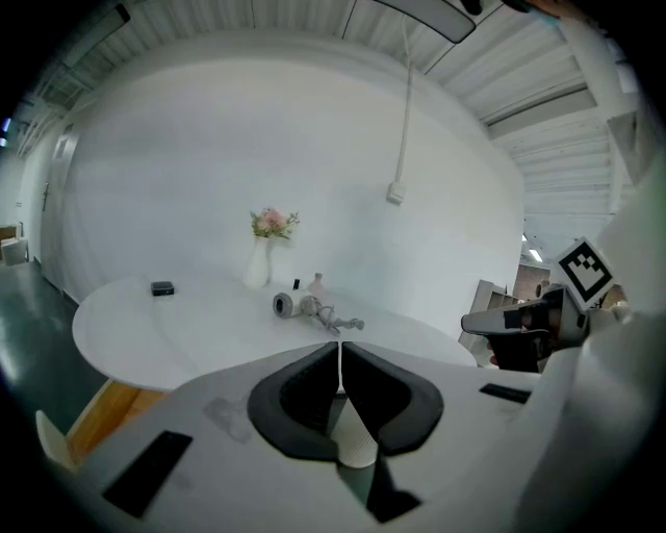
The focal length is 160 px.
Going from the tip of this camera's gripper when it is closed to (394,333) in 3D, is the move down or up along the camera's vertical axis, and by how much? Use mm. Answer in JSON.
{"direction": "down", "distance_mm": 172}

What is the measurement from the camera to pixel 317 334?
15.17 inches

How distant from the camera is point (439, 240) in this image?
0.867m

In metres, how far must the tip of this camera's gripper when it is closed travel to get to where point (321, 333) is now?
0.313

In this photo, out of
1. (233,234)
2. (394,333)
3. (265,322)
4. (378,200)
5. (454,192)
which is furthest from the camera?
(454,192)

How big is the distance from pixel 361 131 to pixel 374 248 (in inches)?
25.01

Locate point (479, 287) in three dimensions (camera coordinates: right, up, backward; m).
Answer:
(1.191, -0.177, -1.027)

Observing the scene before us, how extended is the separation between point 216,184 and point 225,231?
0.230 m

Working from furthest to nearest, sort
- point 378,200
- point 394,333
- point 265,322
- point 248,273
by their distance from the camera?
point 378,200 → point 248,273 → point 394,333 → point 265,322

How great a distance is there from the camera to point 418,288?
0.882m

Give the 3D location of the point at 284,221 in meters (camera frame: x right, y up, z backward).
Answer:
(-0.182, 0.163, -0.539)

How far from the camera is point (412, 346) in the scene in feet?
1.376

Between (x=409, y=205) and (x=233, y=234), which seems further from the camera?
(x=409, y=205)

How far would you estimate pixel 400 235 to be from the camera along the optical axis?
80.4cm

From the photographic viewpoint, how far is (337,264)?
2.478ft

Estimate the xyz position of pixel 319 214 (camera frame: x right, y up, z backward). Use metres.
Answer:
(-0.071, 0.239, -0.705)

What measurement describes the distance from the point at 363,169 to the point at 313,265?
0.548 meters

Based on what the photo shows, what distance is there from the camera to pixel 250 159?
0.596 meters

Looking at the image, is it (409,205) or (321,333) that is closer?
(321,333)

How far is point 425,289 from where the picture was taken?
0.894 m

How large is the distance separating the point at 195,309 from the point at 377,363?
0.451 meters

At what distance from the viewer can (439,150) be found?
78.4 centimetres

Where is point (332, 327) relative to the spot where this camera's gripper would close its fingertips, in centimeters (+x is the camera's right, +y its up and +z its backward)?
(-1.6, -11.6, -30.9)

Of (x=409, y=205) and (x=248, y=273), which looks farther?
(x=409, y=205)

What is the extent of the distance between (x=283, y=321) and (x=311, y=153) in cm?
73.2

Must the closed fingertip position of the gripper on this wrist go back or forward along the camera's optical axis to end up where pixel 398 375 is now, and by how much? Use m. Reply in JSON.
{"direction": "back", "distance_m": 0.049}

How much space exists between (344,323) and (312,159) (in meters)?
0.717
